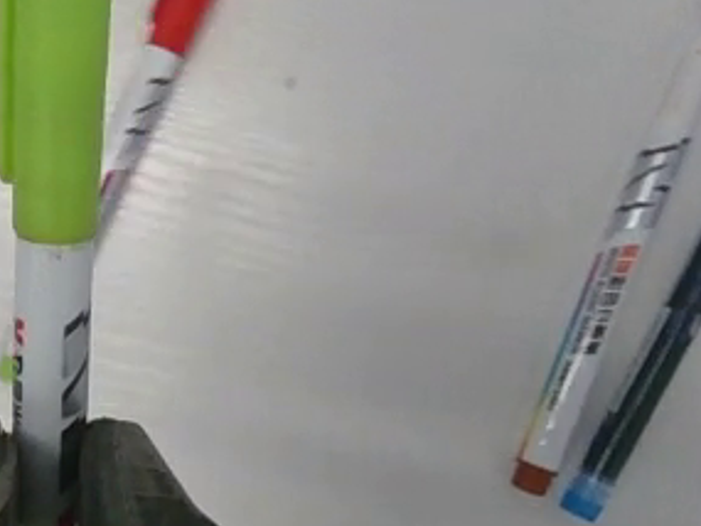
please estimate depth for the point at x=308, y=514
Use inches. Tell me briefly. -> The depth is 11.6 inches.
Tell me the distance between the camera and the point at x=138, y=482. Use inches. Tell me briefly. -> Approximately 4.3 inches.
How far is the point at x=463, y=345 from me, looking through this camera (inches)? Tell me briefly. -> I'd estimate 11.7 inches.
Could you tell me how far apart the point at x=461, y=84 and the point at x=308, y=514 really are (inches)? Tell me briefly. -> Approximately 4.8 inches.
